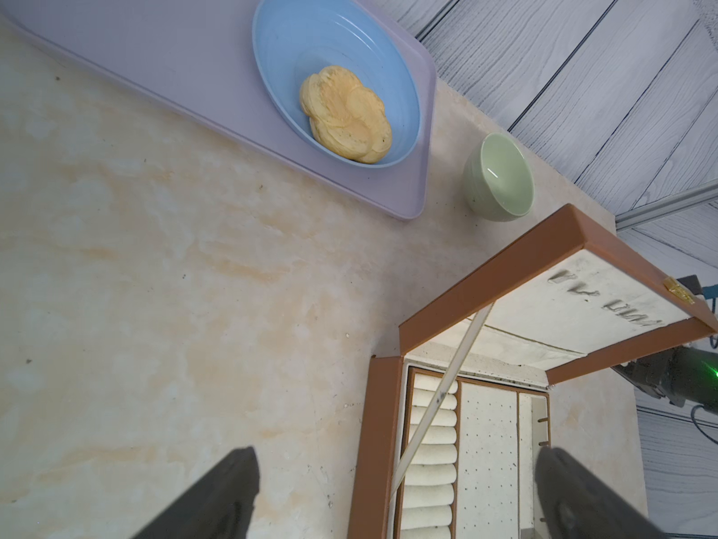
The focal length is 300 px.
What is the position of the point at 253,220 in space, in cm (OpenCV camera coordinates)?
(-9.3, -4.1, 28.4)

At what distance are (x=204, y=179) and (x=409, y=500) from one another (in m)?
0.300

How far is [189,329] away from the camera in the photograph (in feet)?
0.799

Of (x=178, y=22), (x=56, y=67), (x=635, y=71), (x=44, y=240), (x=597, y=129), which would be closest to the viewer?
(x=44, y=240)

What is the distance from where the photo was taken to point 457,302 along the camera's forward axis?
0.693 ft

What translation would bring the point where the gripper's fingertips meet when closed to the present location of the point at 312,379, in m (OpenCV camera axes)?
(-0.050, 0.041, 0.185)

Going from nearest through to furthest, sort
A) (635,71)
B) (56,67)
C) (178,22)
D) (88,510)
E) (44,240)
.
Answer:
(88,510)
(44,240)
(56,67)
(178,22)
(635,71)

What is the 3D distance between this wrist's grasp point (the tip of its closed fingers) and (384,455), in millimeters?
174

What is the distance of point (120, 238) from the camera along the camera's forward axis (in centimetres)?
23.7

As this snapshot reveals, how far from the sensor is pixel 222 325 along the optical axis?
25.4 centimetres

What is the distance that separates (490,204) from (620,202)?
51.5cm

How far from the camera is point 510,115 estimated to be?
514mm

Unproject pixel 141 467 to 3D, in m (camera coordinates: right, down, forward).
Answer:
(-0.146, 0.126, 0.213)

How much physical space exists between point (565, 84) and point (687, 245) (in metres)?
0.472

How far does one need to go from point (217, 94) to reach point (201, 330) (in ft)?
0.645

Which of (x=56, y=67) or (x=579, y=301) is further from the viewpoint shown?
(x=56, y=67)

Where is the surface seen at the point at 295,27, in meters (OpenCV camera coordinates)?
(-0.064, -0.239, 0.337)

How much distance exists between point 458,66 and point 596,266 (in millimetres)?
409

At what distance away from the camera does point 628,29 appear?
0.385 m

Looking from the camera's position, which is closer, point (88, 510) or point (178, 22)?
point (88, 510)

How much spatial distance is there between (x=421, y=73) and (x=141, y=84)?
0.345 meters

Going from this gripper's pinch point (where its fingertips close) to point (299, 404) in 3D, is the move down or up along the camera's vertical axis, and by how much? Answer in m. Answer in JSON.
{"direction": "down", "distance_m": 0.058}

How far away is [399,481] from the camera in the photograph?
8.82 inches

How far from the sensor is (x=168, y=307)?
24.0 cm

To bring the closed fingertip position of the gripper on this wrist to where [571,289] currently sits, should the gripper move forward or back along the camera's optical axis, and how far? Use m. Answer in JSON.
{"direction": "forward", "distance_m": 0.104}

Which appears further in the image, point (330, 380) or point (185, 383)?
point (330, 380)

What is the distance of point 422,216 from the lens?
389 mm
